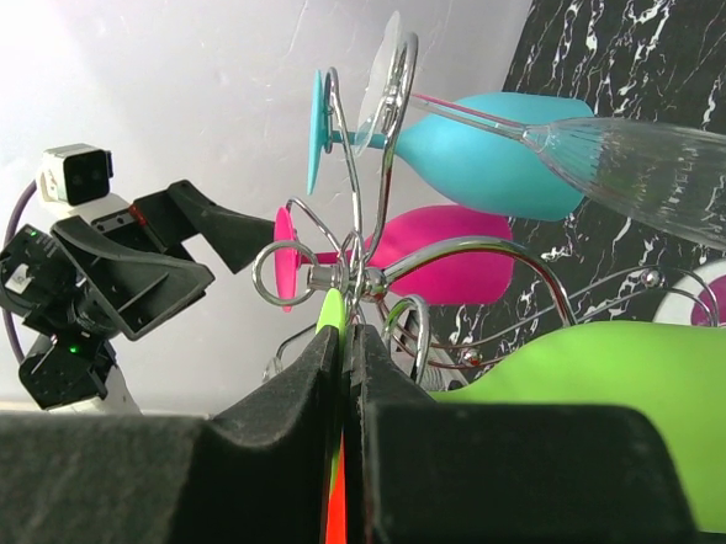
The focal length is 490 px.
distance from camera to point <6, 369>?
787 mm
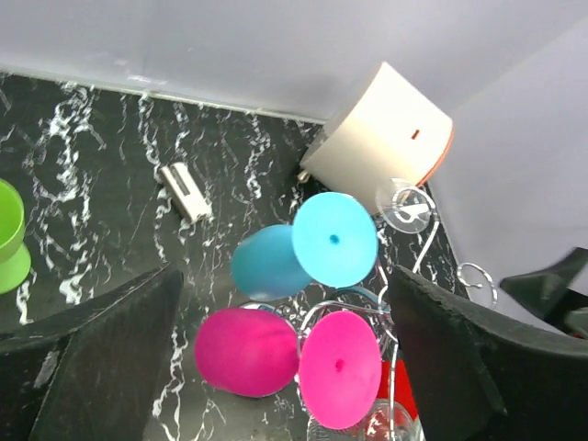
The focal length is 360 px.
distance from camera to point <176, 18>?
561 mm
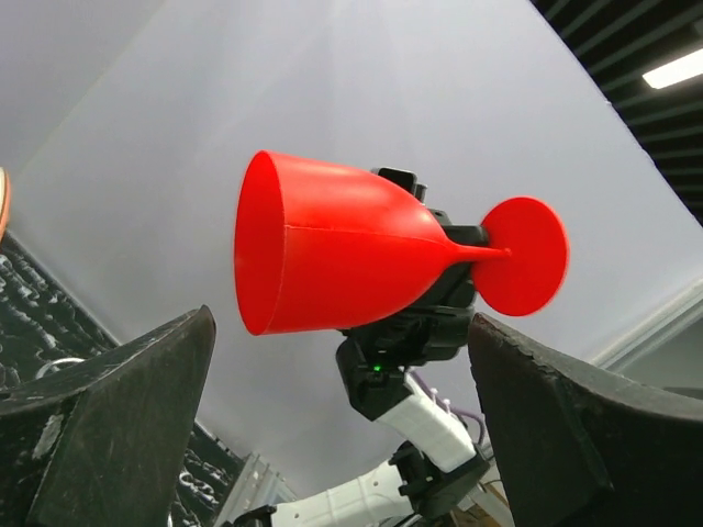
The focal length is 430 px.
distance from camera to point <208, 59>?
769 mm
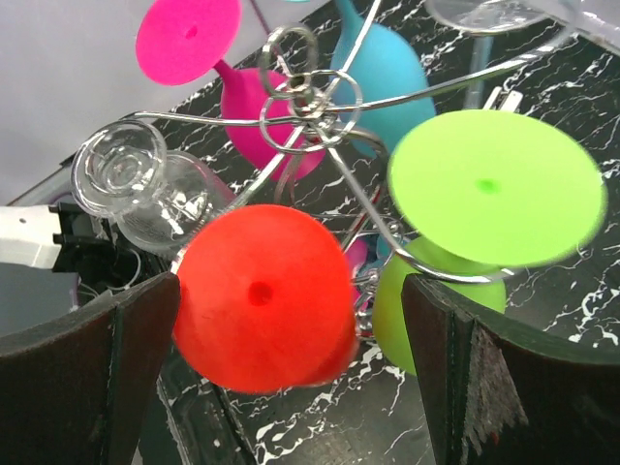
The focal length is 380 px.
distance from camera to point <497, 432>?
79 mm
